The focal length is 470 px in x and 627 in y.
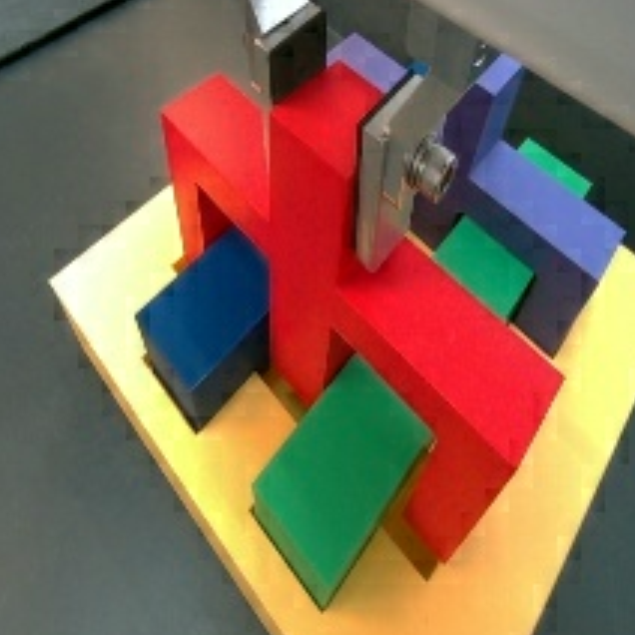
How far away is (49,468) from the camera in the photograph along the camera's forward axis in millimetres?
241

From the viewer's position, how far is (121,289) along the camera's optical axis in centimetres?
22.5

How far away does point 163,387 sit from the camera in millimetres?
209

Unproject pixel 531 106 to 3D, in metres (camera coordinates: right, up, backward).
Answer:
(0.155, 0.115, -0.335)

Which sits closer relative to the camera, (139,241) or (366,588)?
(366,588)

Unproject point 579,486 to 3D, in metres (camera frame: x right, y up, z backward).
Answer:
(0.110, -0.053, -0.198)

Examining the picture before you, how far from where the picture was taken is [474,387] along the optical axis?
0.131 metres

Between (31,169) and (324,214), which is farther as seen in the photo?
(31,169)

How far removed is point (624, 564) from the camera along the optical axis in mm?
239

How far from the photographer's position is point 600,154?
1.032 feet

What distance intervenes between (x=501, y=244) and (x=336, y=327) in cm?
10.4

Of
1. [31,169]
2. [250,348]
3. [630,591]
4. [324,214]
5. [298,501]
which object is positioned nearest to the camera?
[324,214]

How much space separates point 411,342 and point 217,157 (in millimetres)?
86

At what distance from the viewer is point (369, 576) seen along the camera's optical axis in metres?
0.178

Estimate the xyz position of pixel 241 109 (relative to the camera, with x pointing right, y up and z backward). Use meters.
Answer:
(-0.030, 0.061, -0.179)

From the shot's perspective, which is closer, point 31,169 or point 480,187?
point 480,187

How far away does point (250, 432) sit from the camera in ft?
0.653

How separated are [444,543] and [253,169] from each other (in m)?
0.122

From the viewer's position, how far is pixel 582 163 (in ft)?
1.068

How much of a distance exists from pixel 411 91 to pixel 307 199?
36 millimetres

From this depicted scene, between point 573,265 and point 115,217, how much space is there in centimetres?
27.3

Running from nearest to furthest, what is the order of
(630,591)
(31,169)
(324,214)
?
(324,214), (630,591), (31,169)
